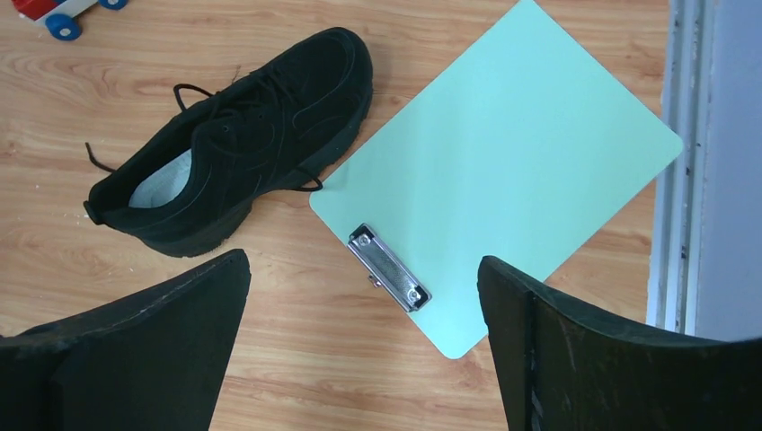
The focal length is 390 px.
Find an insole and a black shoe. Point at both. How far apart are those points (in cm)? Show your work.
Insole: at (163, 186), depth ≈ 32.9 cm
Black shoe: at (252, 143), depth ≈ 32.5 cm
Gap across the image ≈ 8.7 cm
Depth gap = 32.9 - 32.5 = 0.4 cm
Distance = √(gap across the image² + depth gap²) = √(8.7² + 0.4²) = 8.7 cm
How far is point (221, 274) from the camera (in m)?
0.124
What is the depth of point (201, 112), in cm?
31.3
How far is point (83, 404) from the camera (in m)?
0.067
